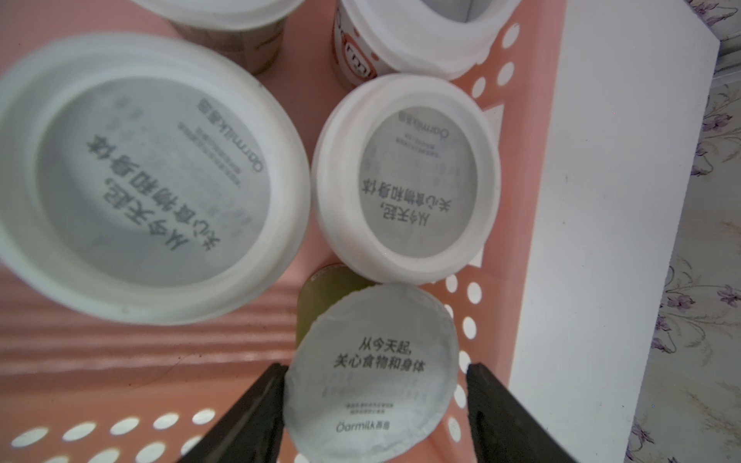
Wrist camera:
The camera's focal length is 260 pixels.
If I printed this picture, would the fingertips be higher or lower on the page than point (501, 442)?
higher

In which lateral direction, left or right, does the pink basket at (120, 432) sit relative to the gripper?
left

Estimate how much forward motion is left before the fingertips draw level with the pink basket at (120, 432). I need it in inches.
0.4 in

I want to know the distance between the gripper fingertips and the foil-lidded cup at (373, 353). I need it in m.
0.016 m

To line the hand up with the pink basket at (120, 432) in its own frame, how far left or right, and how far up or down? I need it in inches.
left 4.9 in; down 2.2 in

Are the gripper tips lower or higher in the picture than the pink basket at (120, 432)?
higher

